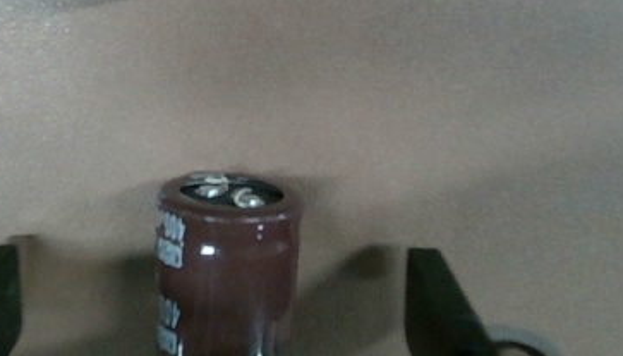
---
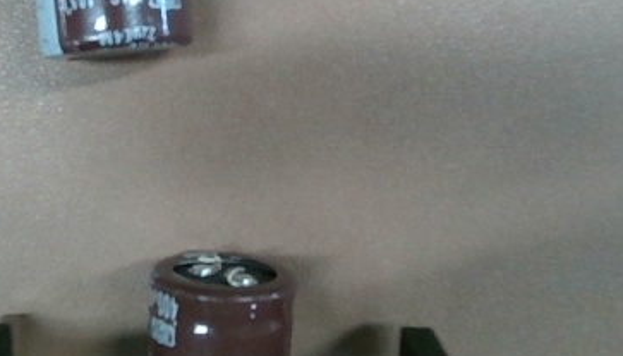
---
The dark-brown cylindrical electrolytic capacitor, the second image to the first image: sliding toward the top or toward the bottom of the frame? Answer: Toward the top
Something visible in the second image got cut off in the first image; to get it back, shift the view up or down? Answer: Up
